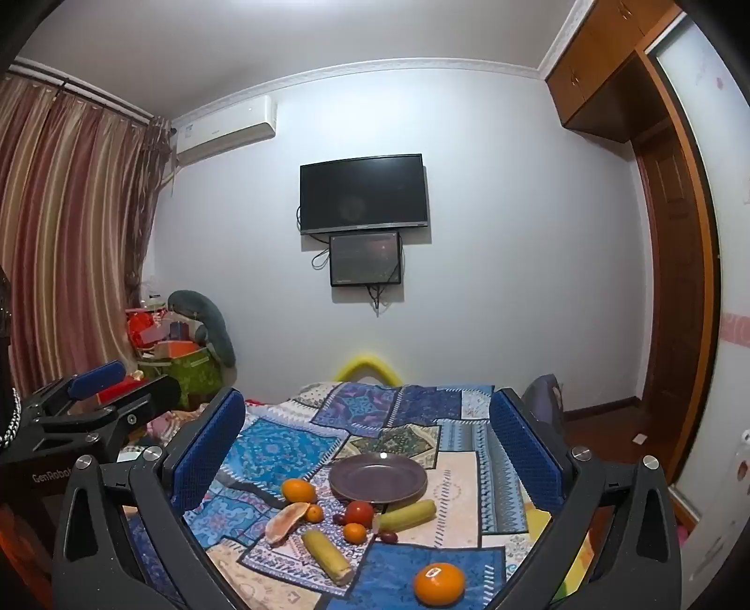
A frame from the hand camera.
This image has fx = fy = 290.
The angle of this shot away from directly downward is 85°.
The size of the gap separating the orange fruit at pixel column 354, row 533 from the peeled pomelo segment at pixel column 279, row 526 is 7.8 cm.
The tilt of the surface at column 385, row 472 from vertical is 88°.
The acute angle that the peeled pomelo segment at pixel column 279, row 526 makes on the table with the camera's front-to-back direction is 22°.
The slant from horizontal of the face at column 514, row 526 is 0°.
